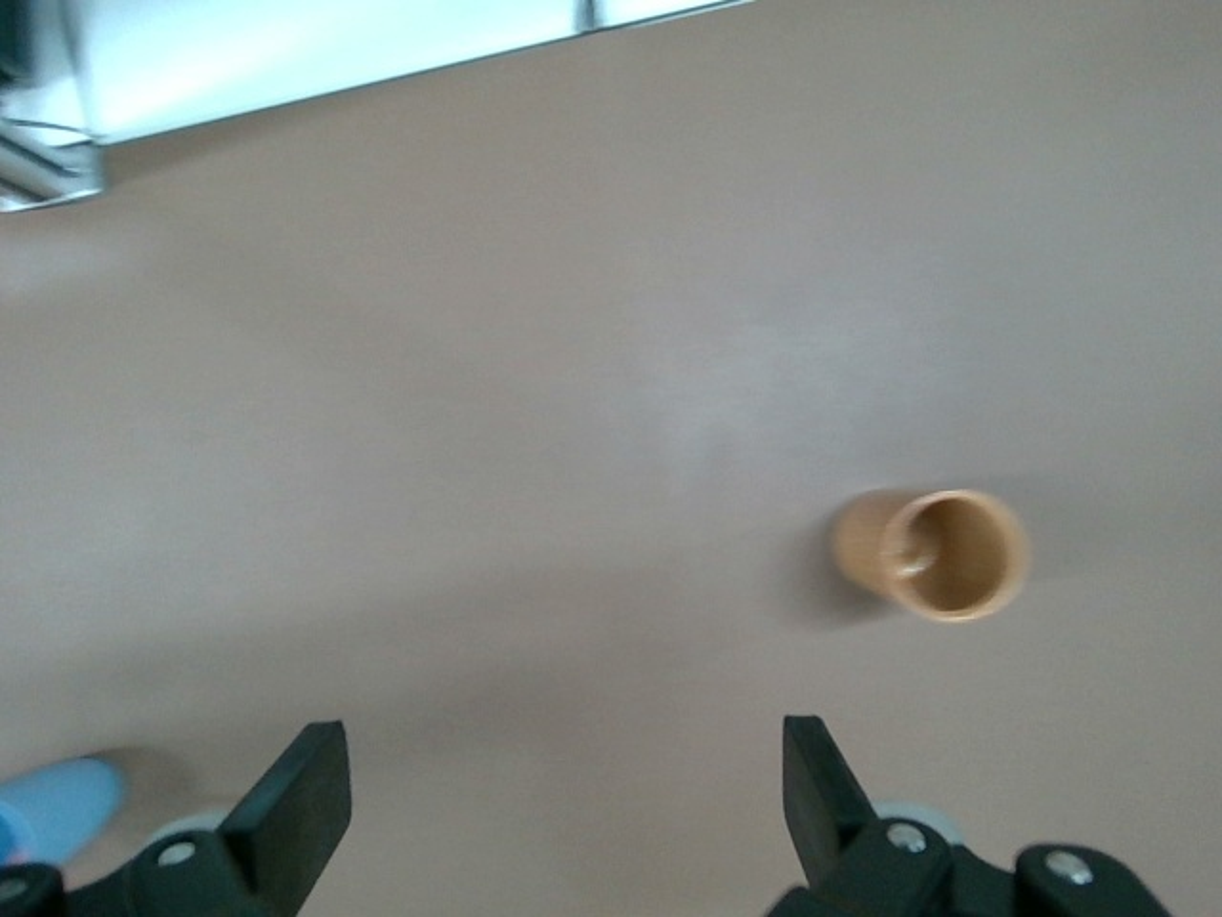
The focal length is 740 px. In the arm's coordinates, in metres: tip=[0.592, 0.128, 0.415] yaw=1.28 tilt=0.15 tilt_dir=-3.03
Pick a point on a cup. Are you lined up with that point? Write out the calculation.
Cup: at (940, 553)
Spot straight below the gripper: (630, 551)
Offset right in the image ≈ 0.225 m
Offset up in the image ≈ -0.001 m
Image right, in the arm's axes = (cos(yaw), sin(yaw)) = (cos(1.28), sin(1.28)) = (0.287, 0.958)
Image up, in the arm's axes = (-sin(yaw), cos(yaw)) = (-0.958, 0.287)
Move = offset right · image right + offset up · image up = 0.225 · (0.287, 0.958) + (-0.001) · (-0.958, 0.287) = (0.066, 0.215) m
Target = tip + move = (0.592, 0.128) + (0.066, 0.215) = (0.658, 0.343) m
Distance to move = √(0.066² + 0.215²) = 0.225 m
Lined up (within 0.02 m)? 0.225 ≥ 0.02, so no
